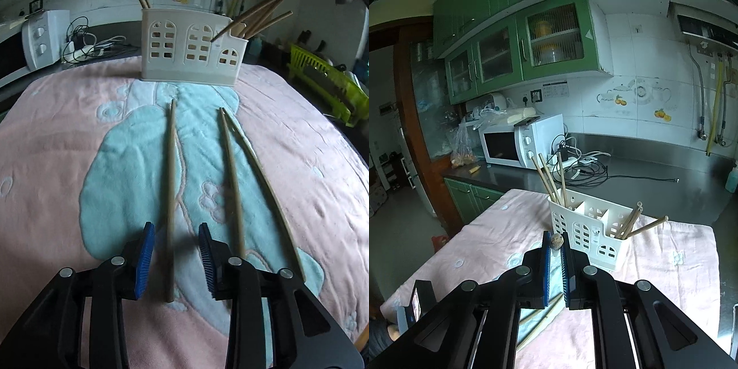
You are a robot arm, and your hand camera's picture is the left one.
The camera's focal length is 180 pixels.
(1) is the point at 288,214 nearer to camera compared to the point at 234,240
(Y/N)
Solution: N
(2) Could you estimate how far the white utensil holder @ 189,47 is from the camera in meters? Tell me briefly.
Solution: Depth: 0.232 m.
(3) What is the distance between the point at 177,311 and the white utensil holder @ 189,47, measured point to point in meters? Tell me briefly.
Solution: Looks like 0.346 m.
